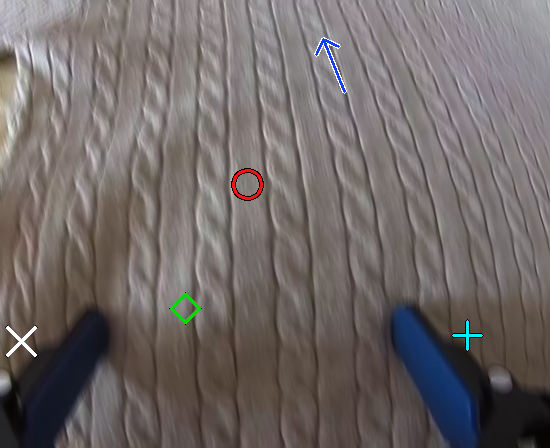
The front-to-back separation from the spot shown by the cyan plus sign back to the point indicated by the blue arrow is 49 millimetres.
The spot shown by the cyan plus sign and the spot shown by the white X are 161 millimetres apart.
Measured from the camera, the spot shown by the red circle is 120 millimetres away.
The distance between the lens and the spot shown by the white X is 91 millimetres.
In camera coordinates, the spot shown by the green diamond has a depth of 103 millimetres.
